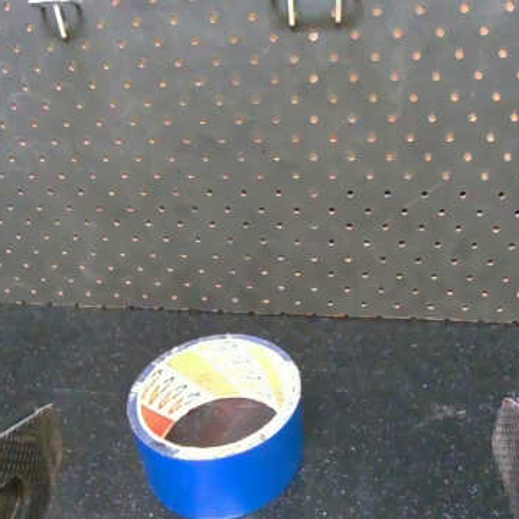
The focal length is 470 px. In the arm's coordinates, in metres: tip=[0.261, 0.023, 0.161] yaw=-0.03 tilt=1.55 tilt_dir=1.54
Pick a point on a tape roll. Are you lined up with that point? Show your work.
Tape roll: at (215, 413)
Going straight down, the gripper lands: below the picture
Gap right in the picture ~ -0.048 m
Gap up in the picture ~ 0.141 m
Picture right, in the arm's axes = (cos(yaw), sin(yaw)) = (cos(-0.03), sin(-0.03)) = (1.000, -0.030)
Picture up, in the arm's axes = (-sin(yaw), cos(yaw)) = (0.030, 1.000)
Move = gap right * picture right + gap up * picture up = -0.048 * (1.000, -0.030) + 0.141 * (0.030, 1.000) = (-0.044, 0.142) m
Goal = tip + move = (0.261, 0.023) + (-0.044, 0.142) = (0.217, 0.165) m
Distance to move = sqrt((-0.044)**2 + 0.142**2) = 0.149 m
Lined up (within 0.02 m)? 0.149 >= 0.02, so no
